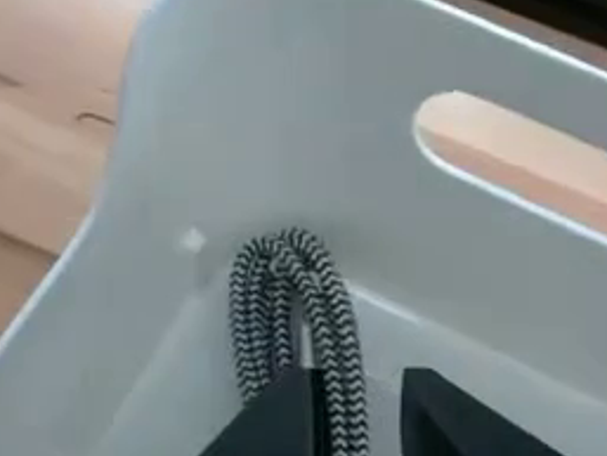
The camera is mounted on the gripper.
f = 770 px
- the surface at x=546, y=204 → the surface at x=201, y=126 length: 10.4 cm.
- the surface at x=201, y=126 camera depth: 13.9 cm.
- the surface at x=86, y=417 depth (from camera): 14.4 cm.
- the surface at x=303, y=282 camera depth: 15.5 cm.
